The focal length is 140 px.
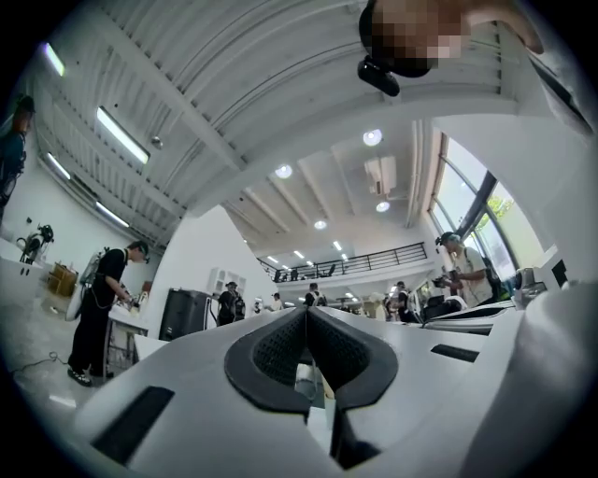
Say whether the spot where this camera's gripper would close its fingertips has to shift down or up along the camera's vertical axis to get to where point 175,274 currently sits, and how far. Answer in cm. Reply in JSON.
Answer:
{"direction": "down", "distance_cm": 58.1}

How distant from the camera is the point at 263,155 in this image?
1.54 meters

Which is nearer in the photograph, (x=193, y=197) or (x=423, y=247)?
(x=193, y=197)

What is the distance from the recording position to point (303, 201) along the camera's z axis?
6.62 metres

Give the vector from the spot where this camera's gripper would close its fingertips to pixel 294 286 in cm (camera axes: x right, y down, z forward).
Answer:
(-37.1, 240.3, 686.7)

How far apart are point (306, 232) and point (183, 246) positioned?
6.27m

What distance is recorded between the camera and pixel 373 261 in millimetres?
6060

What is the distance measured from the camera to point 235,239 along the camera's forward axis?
412.7 cm

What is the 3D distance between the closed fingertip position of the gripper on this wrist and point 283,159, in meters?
1.66

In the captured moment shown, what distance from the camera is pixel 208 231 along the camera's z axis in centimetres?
305.3

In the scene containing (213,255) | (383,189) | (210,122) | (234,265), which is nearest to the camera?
(210,122)

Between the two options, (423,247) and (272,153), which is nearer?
(272,153)

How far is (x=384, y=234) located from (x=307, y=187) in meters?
4.33

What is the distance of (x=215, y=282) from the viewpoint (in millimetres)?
2967

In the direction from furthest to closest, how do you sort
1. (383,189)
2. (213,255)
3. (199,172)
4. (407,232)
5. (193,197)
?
(407,232)
(383,189)
(213,255)
(193,197)
(199,172)

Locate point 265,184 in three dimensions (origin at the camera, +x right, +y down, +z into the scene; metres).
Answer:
(-1.546, -2.316, 5.728)

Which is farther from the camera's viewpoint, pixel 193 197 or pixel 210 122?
pixel 193 197

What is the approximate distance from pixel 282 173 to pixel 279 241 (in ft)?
15.09

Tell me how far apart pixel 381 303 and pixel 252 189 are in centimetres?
622.9

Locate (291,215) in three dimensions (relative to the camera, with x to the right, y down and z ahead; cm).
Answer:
(-57.8, -123.3, 743.6)

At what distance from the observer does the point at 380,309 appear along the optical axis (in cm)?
109.4

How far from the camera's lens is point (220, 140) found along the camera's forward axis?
1374mm

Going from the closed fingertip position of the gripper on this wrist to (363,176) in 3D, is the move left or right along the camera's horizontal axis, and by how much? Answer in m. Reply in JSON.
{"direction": "right", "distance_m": 2.412}

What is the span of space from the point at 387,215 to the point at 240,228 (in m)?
7.81

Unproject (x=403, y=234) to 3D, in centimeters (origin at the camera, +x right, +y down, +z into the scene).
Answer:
(487.9, -16.5, 595.5)

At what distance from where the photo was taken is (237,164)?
1.59 m

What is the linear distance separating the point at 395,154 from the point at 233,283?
630.1 centimetres
